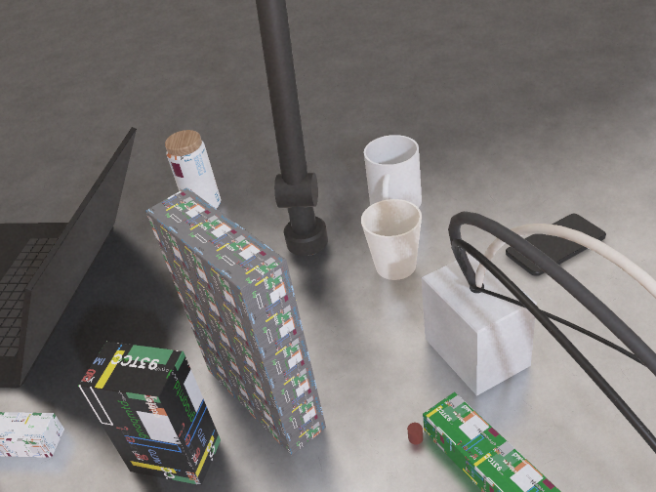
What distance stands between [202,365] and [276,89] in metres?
0.397

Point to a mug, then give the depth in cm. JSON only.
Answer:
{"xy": [394, 175], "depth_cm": 107.0}

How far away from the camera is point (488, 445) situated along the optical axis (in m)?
0.750

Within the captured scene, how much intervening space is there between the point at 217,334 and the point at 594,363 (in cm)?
46.8

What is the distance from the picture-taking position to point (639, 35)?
147.5cm

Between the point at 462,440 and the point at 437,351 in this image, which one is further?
the point at 437,351

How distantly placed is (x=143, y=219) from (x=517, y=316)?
71.2 centimetres

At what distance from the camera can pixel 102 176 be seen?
968mm

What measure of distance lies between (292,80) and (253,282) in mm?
406

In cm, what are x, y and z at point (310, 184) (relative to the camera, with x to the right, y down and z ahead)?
(-2.5, -9.2, 100.7)

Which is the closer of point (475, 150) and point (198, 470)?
point (198, 470)

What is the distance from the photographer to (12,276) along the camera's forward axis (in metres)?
1.126

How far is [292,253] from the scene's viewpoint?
3.587 feet

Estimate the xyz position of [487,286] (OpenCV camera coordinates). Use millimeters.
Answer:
(191, 48, 817)

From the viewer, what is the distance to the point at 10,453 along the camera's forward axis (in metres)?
0.863

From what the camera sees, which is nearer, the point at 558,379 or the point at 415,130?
the point at 558,379

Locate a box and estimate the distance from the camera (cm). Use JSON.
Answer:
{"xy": [152, 411], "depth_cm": 71.1}

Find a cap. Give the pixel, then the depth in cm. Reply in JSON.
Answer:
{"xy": [415, 433], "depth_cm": 79.3}

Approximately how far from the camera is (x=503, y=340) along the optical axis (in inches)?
31.50

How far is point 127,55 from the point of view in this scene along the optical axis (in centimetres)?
178.0
